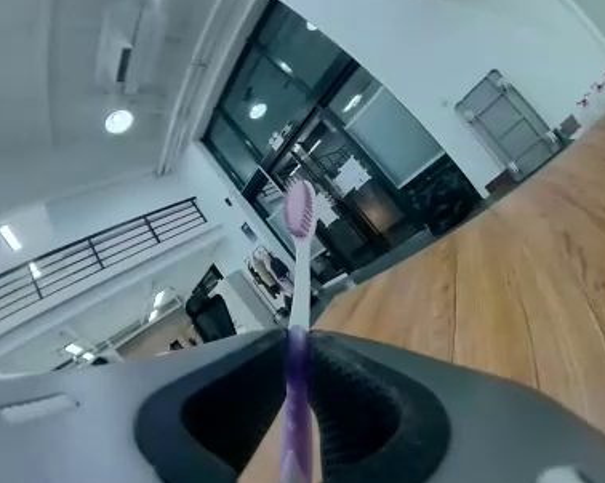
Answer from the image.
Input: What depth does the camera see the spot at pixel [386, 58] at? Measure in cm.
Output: Estimated at 214.5 cm.
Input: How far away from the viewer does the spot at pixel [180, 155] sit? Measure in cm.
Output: 479.4 cm from the camera.
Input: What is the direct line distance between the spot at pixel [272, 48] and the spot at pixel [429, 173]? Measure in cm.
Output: The distance is about 300.2 cm.
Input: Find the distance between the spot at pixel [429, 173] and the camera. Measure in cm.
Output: About 268.6 cm from the camera.
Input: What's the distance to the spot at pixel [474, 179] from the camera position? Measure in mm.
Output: The camera is 2208 mm from the spot at pixel [474, 179].
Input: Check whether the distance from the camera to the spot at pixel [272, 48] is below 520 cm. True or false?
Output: true
